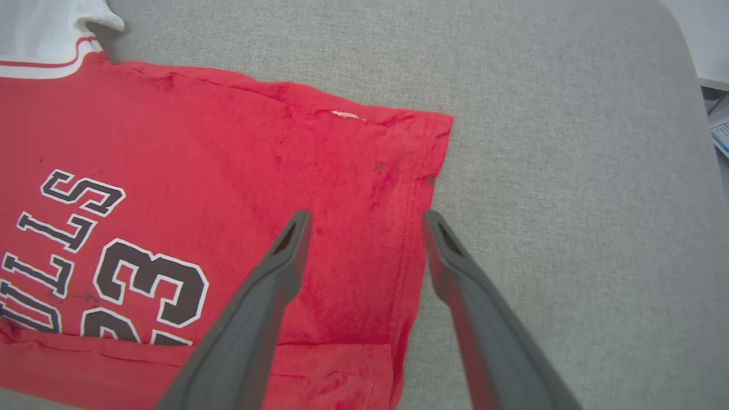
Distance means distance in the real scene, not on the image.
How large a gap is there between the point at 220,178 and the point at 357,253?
0.114 metres

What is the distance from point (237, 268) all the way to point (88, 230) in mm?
116

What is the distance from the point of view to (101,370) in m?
0.180

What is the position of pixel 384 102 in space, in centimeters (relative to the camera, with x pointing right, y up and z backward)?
(1.7, 7.9, -22.1)

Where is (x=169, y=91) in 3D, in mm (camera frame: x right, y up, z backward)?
(-153, 88, -217)

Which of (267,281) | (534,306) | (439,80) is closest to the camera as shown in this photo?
(267,281)

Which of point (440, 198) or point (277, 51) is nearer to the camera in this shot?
point (440, 198)

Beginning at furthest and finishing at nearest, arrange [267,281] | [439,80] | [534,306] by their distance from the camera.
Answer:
[439,80]
[534,306]
[267,281]

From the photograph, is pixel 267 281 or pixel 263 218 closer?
pixel 267 281

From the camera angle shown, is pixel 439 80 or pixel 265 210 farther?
pixel 439 80

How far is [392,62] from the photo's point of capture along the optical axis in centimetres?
23.1

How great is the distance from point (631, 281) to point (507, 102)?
163 millimetres

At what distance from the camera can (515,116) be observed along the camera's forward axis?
220mm

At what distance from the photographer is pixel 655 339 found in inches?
7.43

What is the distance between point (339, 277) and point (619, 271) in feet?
0.669

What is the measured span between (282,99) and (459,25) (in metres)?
0.171

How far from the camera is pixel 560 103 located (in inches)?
8.83

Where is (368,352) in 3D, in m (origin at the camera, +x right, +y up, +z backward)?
(0.004, -0.098, -0.180)

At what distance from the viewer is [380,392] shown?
0.574 feet

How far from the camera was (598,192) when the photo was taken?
20.8 centimetres

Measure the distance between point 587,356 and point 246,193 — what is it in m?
0.267

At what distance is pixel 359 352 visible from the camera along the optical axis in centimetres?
18.0

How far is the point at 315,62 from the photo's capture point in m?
0.230
